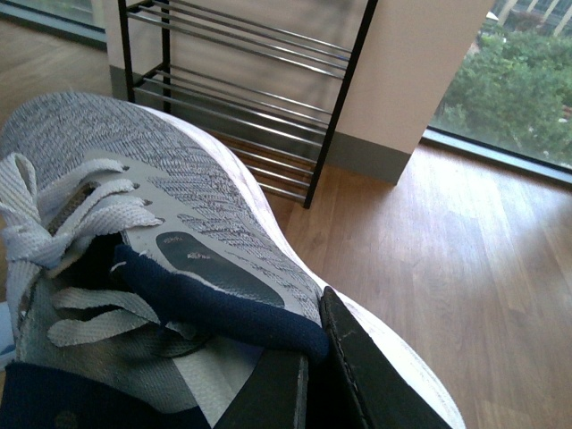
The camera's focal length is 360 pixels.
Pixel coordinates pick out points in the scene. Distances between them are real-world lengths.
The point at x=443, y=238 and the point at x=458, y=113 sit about 55.5 centimeters from each other.
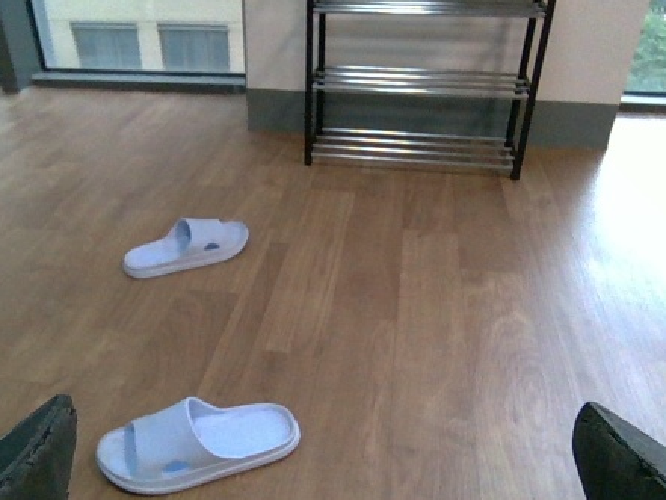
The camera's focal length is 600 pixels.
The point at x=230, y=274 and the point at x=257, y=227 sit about 18.6 centimeters from each other.
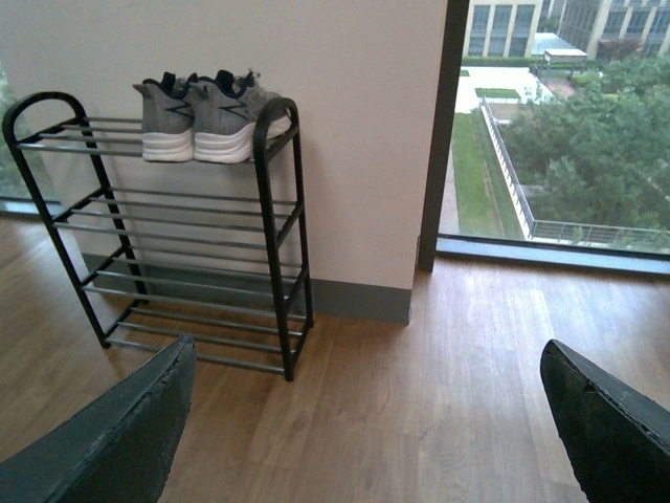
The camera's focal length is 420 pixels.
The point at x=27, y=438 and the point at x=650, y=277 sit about 161.7 centimeters from each other.
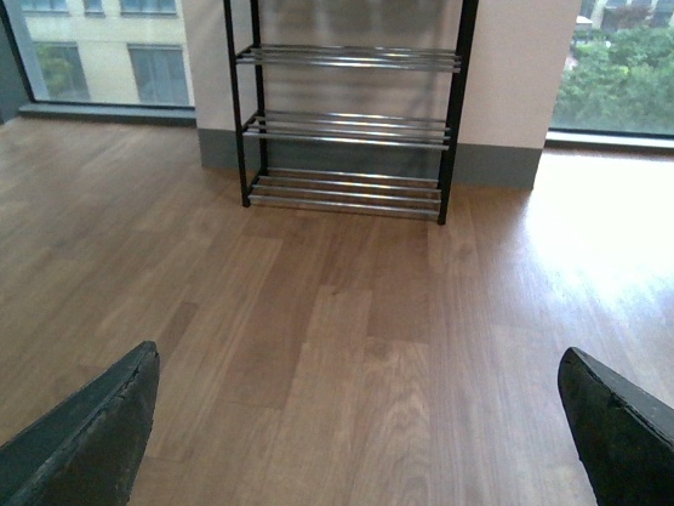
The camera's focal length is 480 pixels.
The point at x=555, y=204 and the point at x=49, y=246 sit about 125.2 centimeters from each other.
